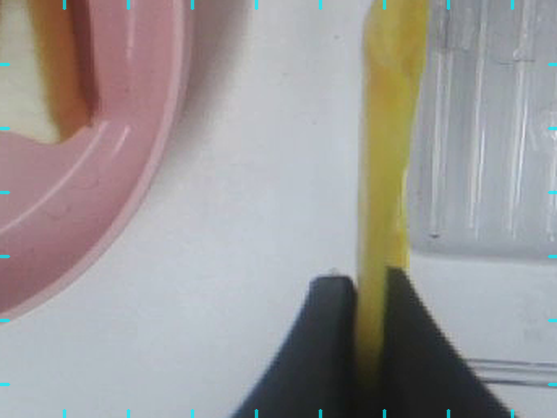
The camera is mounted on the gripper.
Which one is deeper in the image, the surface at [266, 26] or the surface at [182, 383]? It would be the surface at [182, 383].
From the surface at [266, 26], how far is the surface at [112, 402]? roughly 14.5 cm
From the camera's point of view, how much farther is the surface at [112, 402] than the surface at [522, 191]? 6.2 cm.
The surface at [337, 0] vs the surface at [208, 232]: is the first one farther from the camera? No.
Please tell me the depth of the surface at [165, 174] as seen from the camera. It's about 25.5 cm away.
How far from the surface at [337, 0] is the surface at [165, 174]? approx 7.8 cm
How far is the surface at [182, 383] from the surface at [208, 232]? roughly 5.7 cm
